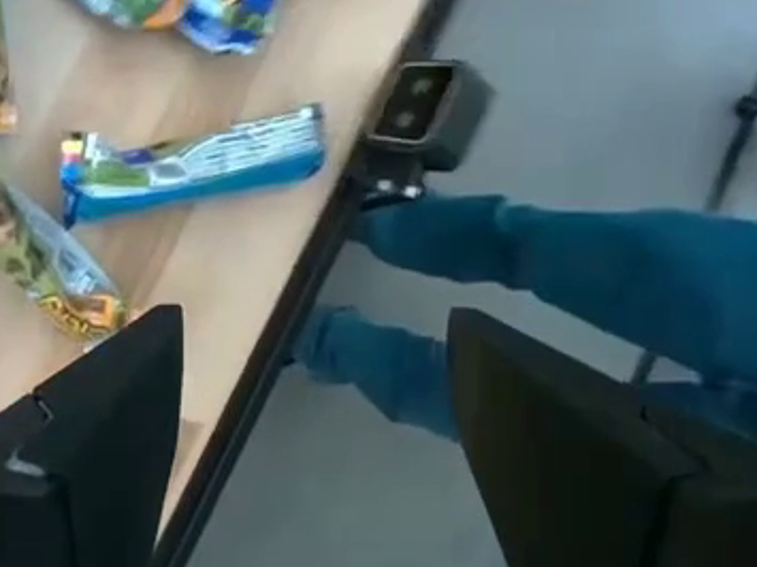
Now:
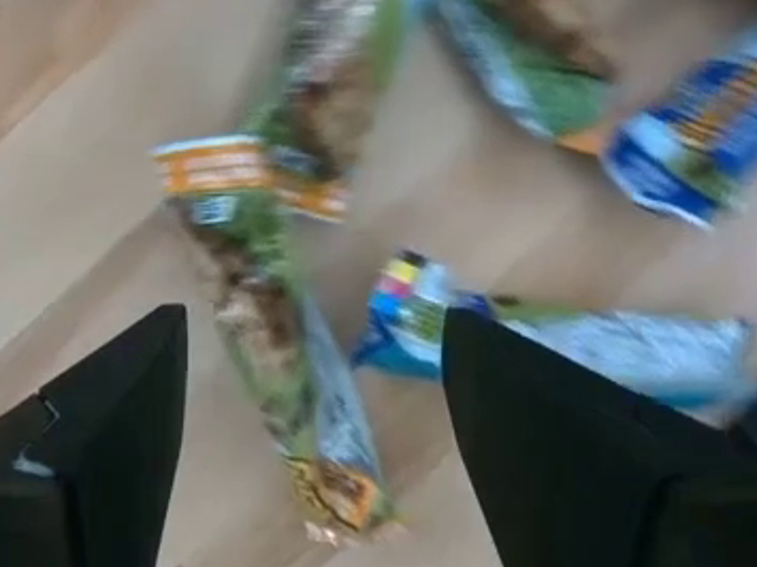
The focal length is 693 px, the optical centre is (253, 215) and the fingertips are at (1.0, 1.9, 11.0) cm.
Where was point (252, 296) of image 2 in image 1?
out of view
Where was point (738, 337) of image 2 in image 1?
[312, 115]
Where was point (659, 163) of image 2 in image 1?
[219, 19]
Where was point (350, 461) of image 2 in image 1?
[93, 290]
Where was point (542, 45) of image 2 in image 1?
out of view
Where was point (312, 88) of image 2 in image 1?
out of view
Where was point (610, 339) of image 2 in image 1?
[226, 144]
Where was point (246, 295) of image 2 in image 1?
out of view
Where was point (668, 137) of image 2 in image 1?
[218, 0]
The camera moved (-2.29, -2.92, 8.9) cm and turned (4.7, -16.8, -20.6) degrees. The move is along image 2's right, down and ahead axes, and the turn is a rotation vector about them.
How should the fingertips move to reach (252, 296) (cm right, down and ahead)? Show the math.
In image 1: out of view, so can't triangulate
Depth by eye ≈ 18.4 cm
Right of the camera = (x - centre x) × depth / focal length = (252 - 253) × 18.4 / 693 = 0.0 cm
Down from the camera = (y - centre y) × depth / focal length = (296 - 215) × 18.4 / 693 = 2.2 cm
From the fingertips = (right, down, depth) - fingertips = (0.0, 2.2, 18.4) - (1.0, 1.9, 11.0) = (-1.0, 0.3, 7.4) cm
Between the fingers? no
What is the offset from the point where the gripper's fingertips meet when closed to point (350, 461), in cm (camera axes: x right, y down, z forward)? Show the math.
In image 1: (93, 290)
Lens distortion: small
Without the rotation = (93, 290) rotated by (-4.7, 16.8, 20.6) degrees = (268, 320)
Disparity in y = 320 - 461 = -141 px
Pixels from centre = 320 - 215 = 105 px
Depth = (focal length × move down - pixels from centre × move ahead) / disparity = (693 × (-2.92) - 105 × 8.9) / (-141) = (-2023.56 - 934.5) / (-141) = -2958.06 / (-141) = 21.0 cm
Right of the camera = (x - centre x) × depth / focal length = (350 - 253) × 21.0 / 693 = 2.9 cm
Down from the camera = (y - centre y) × depth / focal length = (461 - 215) × 21.0 / 693 = 7.5 cm
From the fingertips = (right, down, depth) - fingertips = (2.9, 7.5, 21.0) - (1.0, 1.9, 11.0) = (1.9, 5.6, 10.0) cm
Between the fingers? no
